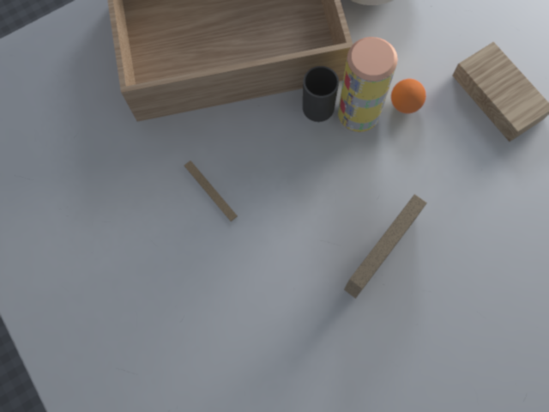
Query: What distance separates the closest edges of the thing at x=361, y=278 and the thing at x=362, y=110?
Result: 4.4 inches
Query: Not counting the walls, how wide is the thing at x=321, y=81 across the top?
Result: 1.5 inches
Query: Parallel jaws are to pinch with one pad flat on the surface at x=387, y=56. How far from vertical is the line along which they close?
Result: 0°
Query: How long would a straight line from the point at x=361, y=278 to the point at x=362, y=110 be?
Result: 7.7 inches
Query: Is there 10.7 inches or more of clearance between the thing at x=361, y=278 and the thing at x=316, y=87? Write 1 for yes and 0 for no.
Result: 0
